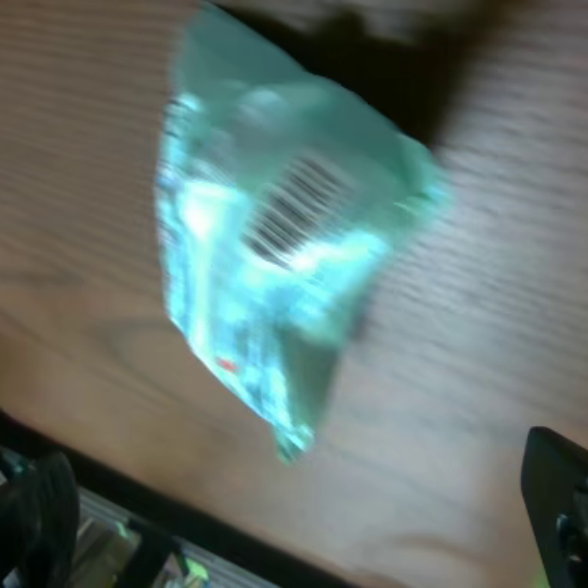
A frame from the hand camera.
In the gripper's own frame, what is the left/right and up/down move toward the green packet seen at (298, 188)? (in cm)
0.3 right, 4.5 up
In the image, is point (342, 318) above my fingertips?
yes
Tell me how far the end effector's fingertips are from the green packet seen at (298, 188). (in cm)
5.8
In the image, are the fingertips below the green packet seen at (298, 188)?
yes
